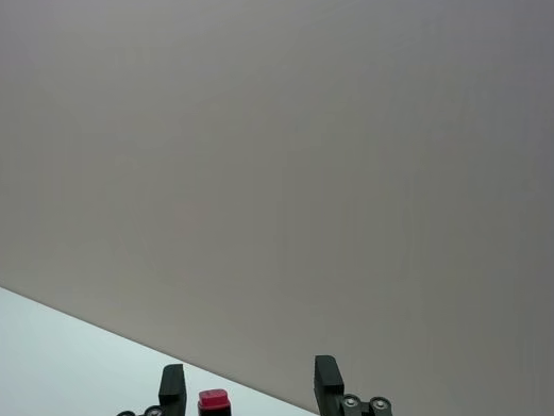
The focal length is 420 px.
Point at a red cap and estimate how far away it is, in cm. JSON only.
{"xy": [213, 400], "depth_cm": 17.9}
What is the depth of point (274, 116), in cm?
41.0
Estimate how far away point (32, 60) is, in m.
0.594
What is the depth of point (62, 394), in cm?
45.3
